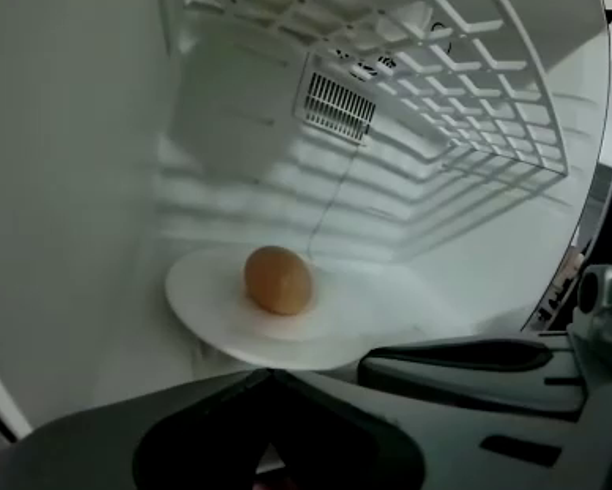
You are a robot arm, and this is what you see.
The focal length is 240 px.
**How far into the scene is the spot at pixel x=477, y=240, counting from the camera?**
Around 270 millimetres

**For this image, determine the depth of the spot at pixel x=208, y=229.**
Around 228 millimetres

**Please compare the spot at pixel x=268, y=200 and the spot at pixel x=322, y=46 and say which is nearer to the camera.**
The spot at pixel x=322, y=46

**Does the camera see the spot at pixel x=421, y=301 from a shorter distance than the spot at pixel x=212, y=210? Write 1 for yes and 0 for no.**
0

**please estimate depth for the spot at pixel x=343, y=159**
Around 269 millimetres

